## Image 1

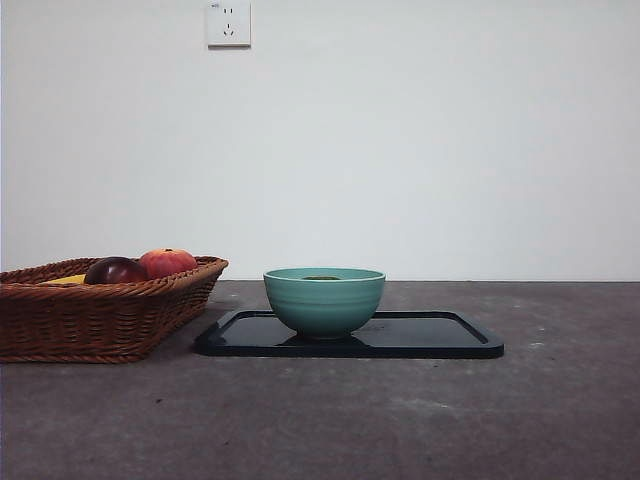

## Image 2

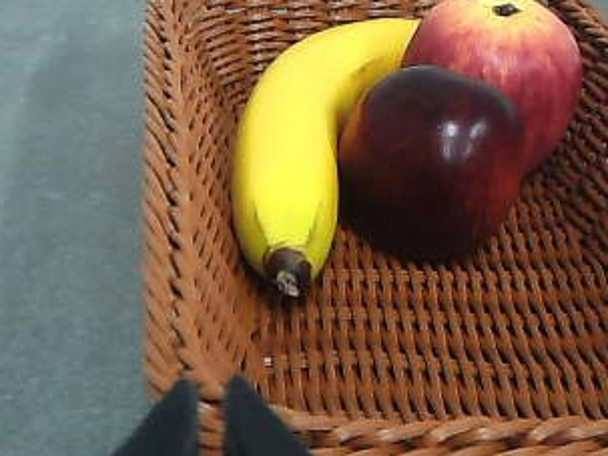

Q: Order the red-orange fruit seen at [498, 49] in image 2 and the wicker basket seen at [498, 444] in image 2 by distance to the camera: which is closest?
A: The wicker basket
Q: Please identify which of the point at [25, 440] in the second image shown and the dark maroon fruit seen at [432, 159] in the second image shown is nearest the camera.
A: The point at [25, 440] in the second image shown
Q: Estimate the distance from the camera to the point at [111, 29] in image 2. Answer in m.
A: Approximately 0.503 m
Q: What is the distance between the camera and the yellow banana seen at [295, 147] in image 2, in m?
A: Approximately 0.314 m
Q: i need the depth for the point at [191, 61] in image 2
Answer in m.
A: Approximately 0.369 m
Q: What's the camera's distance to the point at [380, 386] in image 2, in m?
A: Approximately 0.280 m
